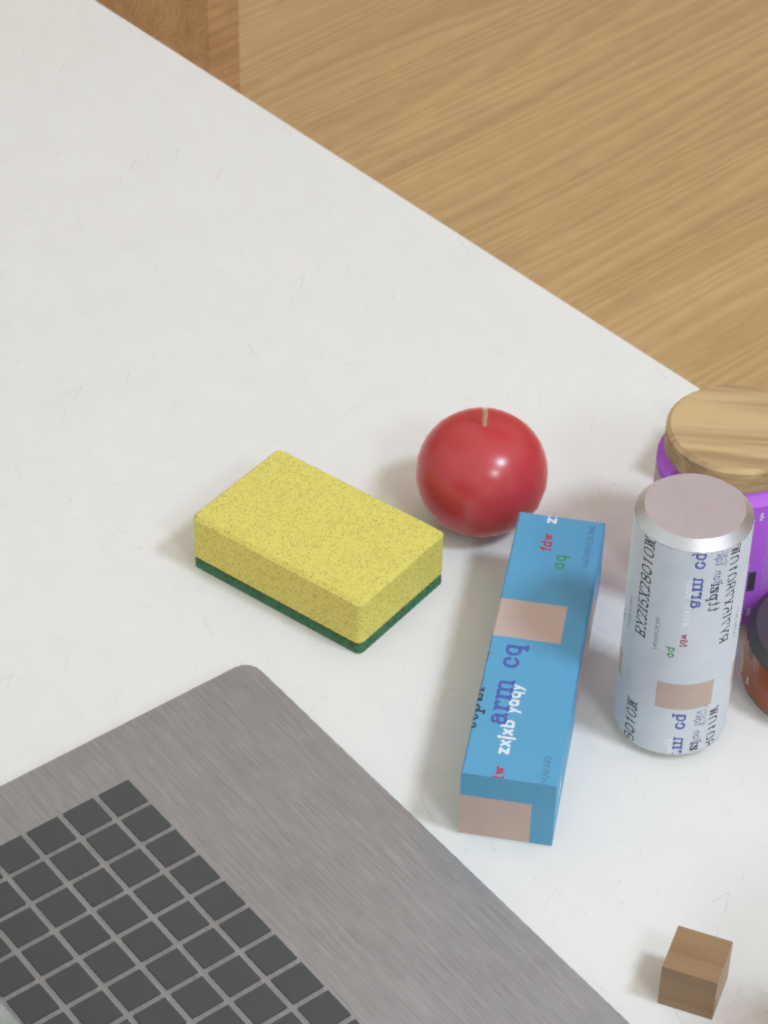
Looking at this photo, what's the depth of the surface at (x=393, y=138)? Roughly 10.1 feet.
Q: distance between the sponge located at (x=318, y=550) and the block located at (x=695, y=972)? 1.0 feet or so.
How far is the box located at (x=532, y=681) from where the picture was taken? 4.0 feet, roughly.
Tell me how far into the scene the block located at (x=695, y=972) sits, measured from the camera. It's roughly 3.7 feet from the lens.
